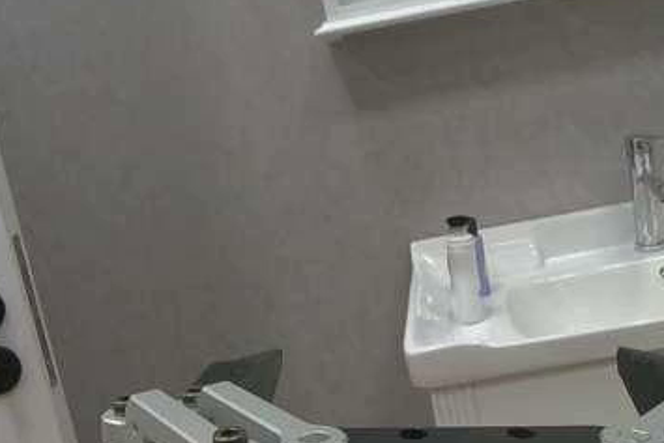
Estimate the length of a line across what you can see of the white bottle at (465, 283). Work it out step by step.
Actual size: about 12.9 cm
Opposite edges: (462, 232), (469, 325)
Size in pixels = sqrt((469 - 462)^2 + (325 - 232)^2) = 93 px
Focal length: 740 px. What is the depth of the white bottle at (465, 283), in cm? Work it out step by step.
Distance from the camera = focal length * actual size / size in pixels = 740 * 12.9 / 93 = 102.6 cm
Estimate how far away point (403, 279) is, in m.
1.306
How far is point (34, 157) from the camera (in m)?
1.298
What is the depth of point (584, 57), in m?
1.239
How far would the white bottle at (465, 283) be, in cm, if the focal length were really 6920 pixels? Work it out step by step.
Distance from the camera = focal length * actual size / size in pixels = 6920 * 12.9 / 93 = 959.9 cm
